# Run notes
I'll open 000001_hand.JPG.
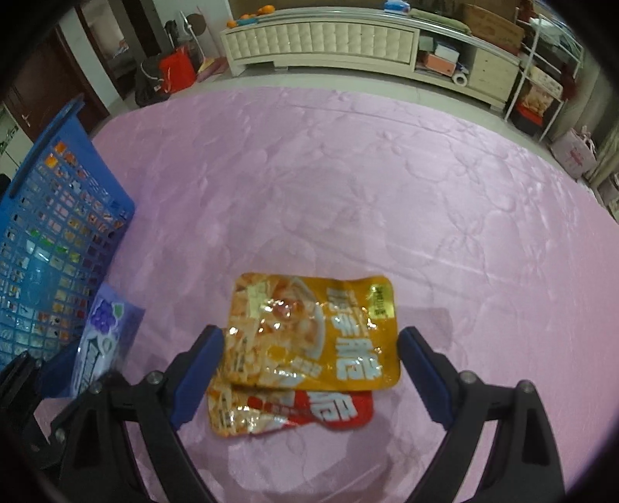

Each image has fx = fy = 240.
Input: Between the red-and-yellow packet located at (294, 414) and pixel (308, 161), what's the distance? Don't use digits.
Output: nineteen centimetres
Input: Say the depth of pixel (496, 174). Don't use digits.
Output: seventeen centimetres
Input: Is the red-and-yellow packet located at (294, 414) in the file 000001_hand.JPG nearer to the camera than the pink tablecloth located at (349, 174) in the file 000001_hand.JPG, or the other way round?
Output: the red-and-yellow packet
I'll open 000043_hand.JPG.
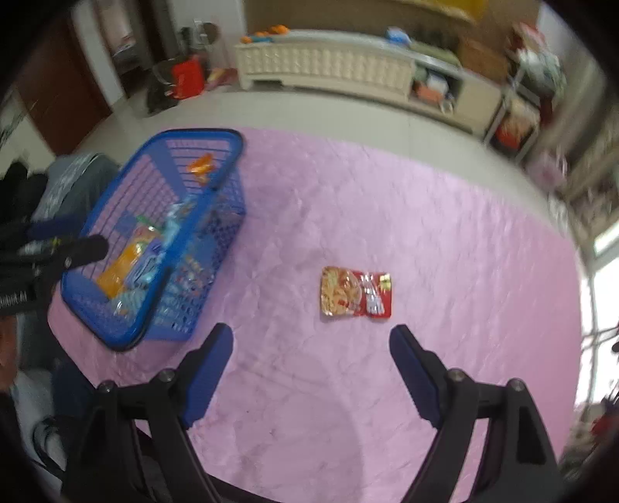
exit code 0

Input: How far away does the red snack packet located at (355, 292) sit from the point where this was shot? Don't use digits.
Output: twenty-seven centimetres
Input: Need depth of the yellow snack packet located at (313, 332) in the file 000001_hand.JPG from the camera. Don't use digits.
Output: twelve centimetres
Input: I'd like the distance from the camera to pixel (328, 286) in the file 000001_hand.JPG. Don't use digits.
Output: thirteen centimetres
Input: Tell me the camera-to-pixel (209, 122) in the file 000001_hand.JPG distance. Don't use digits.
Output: twenty-three centimetres
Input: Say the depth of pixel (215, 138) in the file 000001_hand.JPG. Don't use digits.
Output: twenty-two centimetres
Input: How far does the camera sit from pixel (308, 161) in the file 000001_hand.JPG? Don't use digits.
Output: nineteen centimetres
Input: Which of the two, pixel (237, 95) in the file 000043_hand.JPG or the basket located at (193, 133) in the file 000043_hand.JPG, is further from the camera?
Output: pixel (237, 95) in the file 000043_hand.JPG
